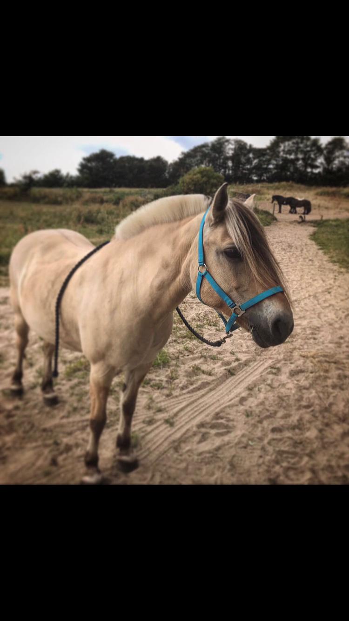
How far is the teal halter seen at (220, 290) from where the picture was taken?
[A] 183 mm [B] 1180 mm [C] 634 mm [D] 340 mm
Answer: B
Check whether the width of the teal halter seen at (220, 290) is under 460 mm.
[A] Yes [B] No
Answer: A
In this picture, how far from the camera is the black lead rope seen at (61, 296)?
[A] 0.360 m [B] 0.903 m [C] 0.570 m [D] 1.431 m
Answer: D
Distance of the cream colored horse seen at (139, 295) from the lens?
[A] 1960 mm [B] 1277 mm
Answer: B
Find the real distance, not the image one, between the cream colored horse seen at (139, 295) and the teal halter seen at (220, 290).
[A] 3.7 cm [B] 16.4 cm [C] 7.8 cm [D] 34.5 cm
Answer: D
